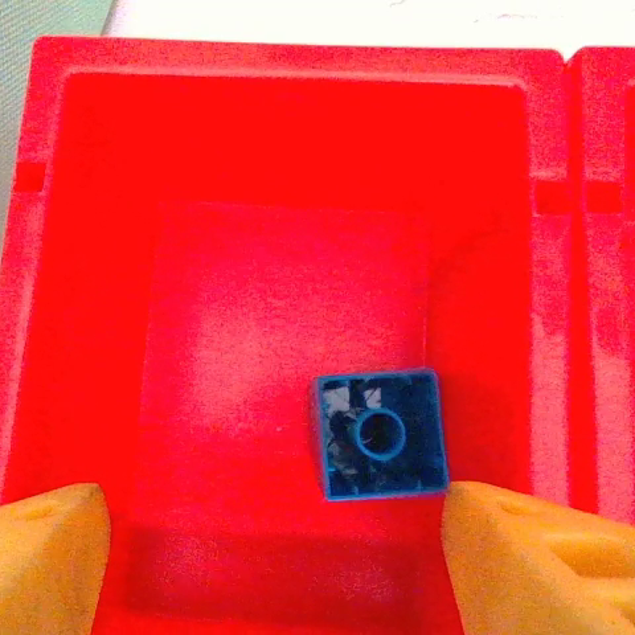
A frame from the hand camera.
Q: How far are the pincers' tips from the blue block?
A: ~55 mm
